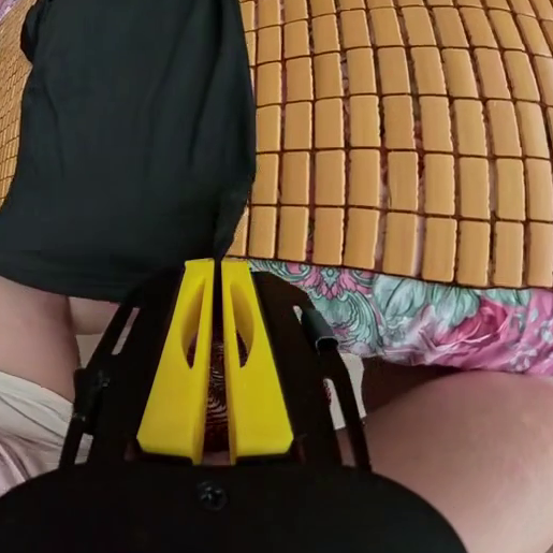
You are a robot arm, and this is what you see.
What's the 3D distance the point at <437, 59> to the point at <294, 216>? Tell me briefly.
About 13.5 centimetres apart.
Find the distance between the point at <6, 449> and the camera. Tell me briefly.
16.6 centimetres.
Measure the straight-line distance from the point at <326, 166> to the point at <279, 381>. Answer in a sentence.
That's roughly 13.8 centimetres.
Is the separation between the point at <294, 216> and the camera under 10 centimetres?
no
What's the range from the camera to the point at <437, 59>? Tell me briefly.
Roughly 14.2 centimetres.
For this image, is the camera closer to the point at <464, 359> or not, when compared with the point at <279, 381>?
no
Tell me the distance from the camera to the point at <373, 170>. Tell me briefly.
About 16.4 centimetres.
